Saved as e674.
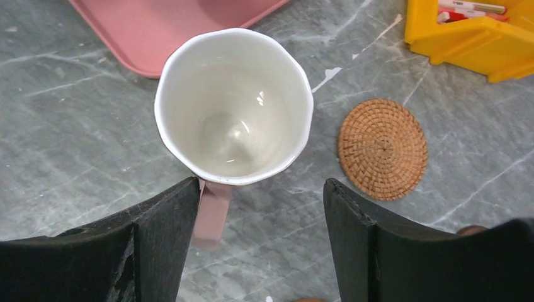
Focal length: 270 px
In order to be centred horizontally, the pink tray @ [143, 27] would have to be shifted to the right.
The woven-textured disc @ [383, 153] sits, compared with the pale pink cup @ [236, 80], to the right in the photo.
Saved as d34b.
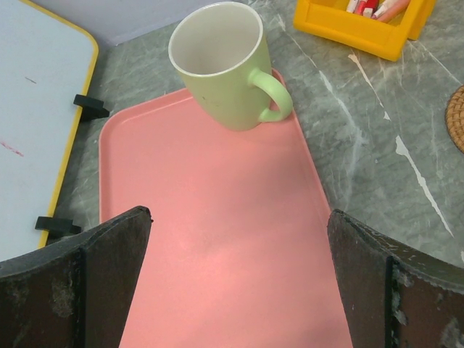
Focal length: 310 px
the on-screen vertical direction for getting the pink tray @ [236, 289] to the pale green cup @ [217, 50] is up
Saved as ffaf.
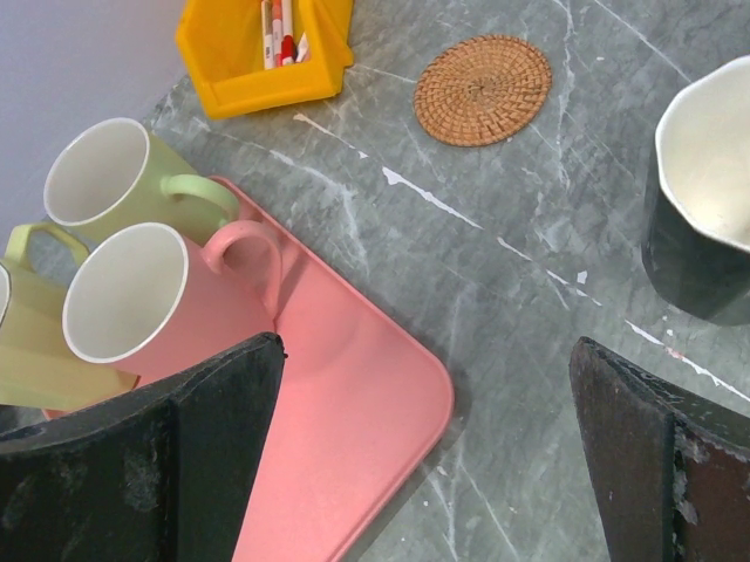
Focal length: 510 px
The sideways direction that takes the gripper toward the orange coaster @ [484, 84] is right.
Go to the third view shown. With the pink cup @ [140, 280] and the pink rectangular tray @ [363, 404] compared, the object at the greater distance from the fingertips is the pink cup.
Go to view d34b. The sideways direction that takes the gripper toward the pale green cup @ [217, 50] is left.
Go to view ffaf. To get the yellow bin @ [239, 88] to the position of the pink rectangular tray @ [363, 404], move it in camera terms 5 inches right, 9 inches down and 4 inches back.
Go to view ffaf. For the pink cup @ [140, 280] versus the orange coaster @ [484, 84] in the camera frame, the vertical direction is down.
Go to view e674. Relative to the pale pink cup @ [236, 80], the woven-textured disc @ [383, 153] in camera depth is farther.
